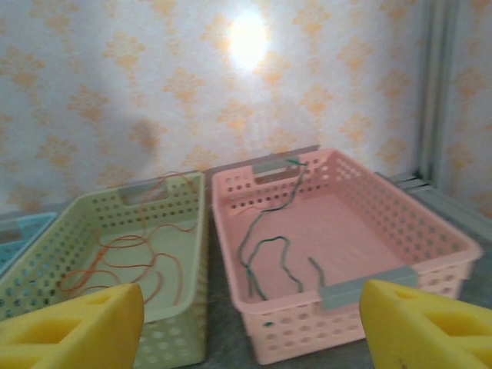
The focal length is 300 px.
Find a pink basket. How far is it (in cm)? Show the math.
Position in the image: (430, 239)
Opposite edges: (226, 272), (437, 216)
Size in pixels = √((437 - 226)² + (272 - 216)²) = 218 px
Physical size ≈ 21.0 cm
Depth = focal length × physical size / size in pixels = 300 × 21.0 / 218 = 28.9 cm
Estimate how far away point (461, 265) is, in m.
0.249
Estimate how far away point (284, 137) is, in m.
0.528
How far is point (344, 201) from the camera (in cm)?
49.1
